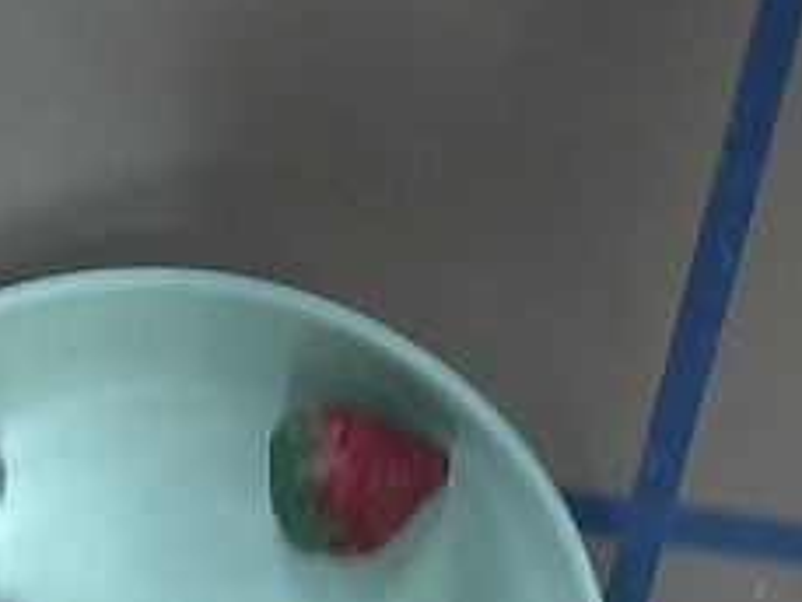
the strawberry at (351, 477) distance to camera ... 32.8 cm
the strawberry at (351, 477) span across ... 3.5 cm
